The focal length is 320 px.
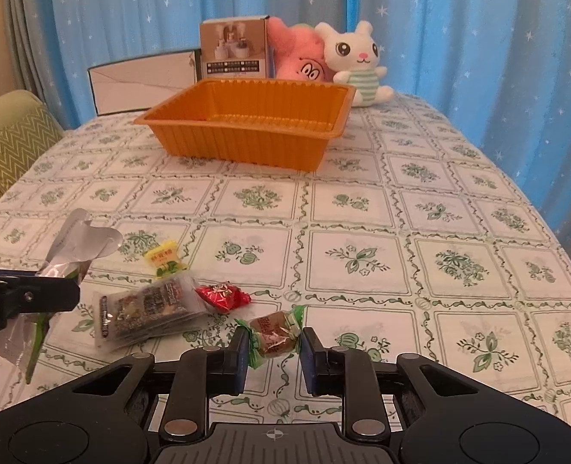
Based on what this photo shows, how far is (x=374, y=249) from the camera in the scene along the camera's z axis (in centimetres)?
28.0

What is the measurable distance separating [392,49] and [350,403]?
84.4 cm

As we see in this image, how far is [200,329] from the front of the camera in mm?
214

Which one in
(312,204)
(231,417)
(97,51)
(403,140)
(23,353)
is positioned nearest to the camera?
(23,353)

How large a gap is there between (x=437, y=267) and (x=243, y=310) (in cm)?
17.2

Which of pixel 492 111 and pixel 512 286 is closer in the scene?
pixel 512 286

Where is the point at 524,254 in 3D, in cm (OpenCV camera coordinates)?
(25.6, 1.8, 27.3)

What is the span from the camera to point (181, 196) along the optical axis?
353 millimetres

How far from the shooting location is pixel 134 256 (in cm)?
27.5

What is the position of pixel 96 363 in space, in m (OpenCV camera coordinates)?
(-0.136, 0.092, 0.187)

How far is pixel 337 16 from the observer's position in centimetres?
66.7

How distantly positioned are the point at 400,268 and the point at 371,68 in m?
0.473

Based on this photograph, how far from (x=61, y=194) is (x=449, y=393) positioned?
483 millimetres

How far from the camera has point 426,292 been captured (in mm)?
239

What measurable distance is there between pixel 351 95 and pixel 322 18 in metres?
0.418

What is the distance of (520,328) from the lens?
204 mm

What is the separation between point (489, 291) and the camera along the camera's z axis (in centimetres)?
23.7

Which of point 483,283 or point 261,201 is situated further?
point 261,201

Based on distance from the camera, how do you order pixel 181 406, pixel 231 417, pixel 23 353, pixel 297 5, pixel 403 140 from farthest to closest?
pixel 297 5 → pixel 403 140 → pixel 231 417 → pixel 23 353 → pixel 181 406

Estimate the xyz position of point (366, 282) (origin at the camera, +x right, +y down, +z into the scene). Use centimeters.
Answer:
(6.5, 4.0, 24.9)

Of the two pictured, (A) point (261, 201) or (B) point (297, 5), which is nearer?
(A) point (261, 201)

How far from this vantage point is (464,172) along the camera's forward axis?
0.407 metres

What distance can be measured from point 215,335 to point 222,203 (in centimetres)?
16.3
